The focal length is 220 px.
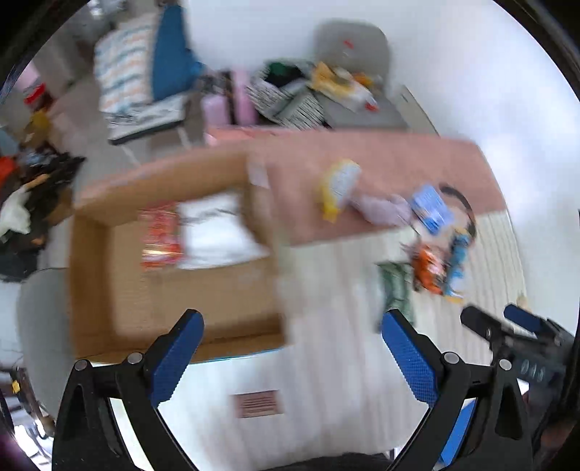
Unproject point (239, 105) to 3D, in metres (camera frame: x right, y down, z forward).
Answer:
(-0.211, -0.580, 0.765)

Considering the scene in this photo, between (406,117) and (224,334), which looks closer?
(224,334)

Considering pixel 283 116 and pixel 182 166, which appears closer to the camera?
pixel 182 166

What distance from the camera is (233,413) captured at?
285 mm

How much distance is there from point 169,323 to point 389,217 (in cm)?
40.3

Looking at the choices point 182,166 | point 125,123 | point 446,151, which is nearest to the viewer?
point 182,166

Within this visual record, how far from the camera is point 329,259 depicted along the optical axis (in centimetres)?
36.2

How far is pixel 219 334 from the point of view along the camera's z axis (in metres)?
0.309

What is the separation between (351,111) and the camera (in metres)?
0.829

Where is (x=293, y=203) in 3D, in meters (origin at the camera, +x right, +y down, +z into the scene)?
(0.005, -0.075, 0.380)

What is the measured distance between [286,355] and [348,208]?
27.0 cm

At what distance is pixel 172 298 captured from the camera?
316 millimetres

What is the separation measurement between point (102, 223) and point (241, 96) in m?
0.723

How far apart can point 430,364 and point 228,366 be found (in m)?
0.320

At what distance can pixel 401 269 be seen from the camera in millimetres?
328

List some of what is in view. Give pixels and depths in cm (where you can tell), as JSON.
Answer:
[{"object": "cardboard box", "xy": [91, 290]}, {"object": "white pouch", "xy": [218, 232], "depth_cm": 29.3}, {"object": "red snack packet", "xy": [160, 236], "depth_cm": 31.0}, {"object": "worktop", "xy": [326, 362], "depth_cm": 32.0}]

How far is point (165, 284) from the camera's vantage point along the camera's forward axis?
12.64 inches

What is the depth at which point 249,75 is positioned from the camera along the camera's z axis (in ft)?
2.608
